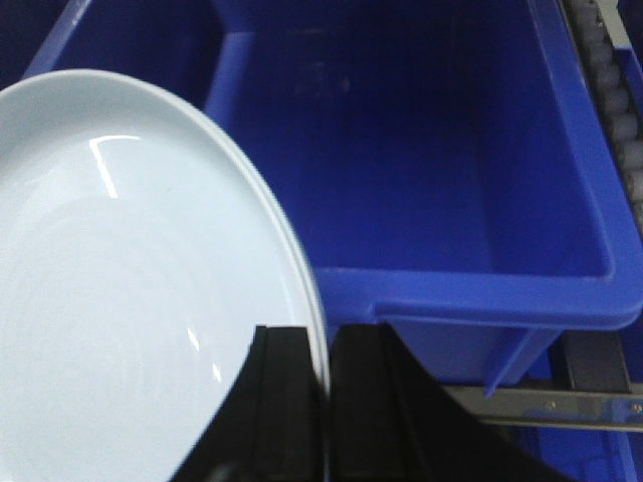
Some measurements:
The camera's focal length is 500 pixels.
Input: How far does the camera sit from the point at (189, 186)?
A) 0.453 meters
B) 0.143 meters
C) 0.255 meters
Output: B) 0.143 meters
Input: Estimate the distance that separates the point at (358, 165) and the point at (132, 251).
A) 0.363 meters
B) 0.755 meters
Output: A) 0.363 meters
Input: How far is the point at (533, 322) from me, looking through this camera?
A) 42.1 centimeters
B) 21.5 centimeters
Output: B) 21.5 centimeters
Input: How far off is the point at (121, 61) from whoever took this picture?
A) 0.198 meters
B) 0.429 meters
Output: B) 0.429 meters
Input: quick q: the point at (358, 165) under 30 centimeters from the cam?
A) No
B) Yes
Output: A) No
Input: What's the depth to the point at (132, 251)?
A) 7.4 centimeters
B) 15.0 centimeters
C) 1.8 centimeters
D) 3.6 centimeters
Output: B) 15.0 centimeters
